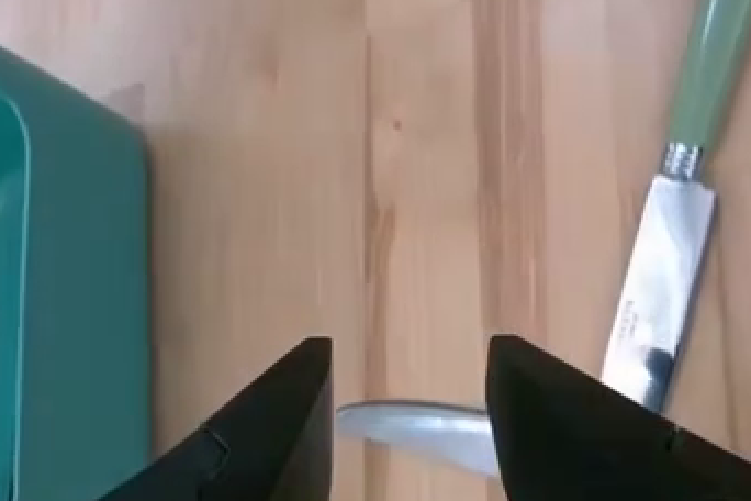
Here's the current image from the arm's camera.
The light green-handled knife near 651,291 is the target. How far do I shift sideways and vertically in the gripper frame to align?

Right: 80 mm; down: 25 mm

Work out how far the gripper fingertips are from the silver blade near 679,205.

134 mm

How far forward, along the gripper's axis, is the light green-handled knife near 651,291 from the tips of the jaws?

95 mm

